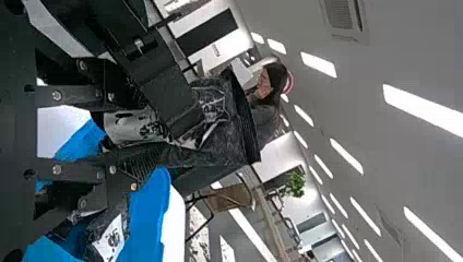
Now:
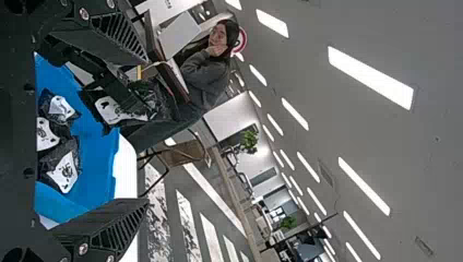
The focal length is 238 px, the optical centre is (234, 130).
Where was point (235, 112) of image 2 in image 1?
[279, 153]
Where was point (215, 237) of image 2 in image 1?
out of view
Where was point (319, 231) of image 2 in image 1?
out of view
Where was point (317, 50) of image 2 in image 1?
[370, 90]
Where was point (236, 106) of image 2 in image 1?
[281, 146]
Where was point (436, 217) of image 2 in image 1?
out of view
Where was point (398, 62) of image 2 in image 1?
out of view
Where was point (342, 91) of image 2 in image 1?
[403, 131]
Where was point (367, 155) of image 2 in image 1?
[444, 208]
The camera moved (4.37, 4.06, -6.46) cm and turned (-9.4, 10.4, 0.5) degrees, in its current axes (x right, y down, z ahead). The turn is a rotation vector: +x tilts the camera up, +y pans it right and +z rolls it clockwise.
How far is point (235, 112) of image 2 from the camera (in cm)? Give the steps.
In image 1: (279, 153)
Lens distortion: small
Corrected for the turn = (279, 153) rotated by (9.4, -10.4, -0.5) degrees = (235, 113)
Disparity in y = 113 - 112 = 1 px, too small to triangulate
Estimated depth ≈ 759.0 cm
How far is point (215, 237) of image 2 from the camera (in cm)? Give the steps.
In image 1: out of view, so can't triangulate
Estimated depth ≈ 391.6 cm
